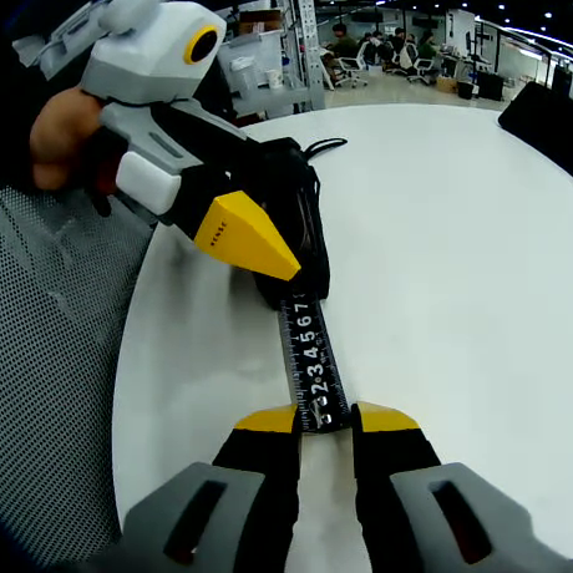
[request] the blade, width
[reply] Roughly 0.9 inches
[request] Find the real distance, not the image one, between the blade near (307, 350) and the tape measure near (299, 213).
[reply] Roughly 2.7 inches
